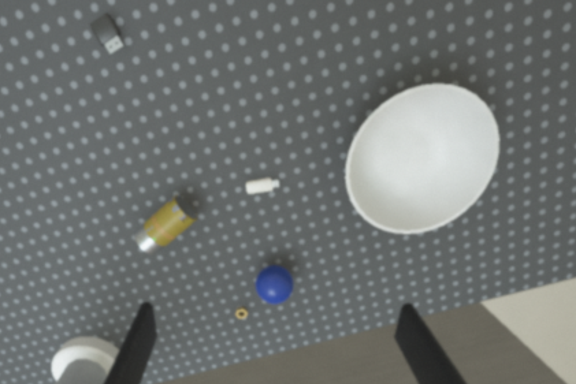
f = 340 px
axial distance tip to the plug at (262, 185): 22 centimetres
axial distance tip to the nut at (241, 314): 22 centimetres
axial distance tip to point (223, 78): 23 centimetres
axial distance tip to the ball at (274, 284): 18 centimetres
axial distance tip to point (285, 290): 18 centimetres
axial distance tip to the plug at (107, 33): 22 centimetres
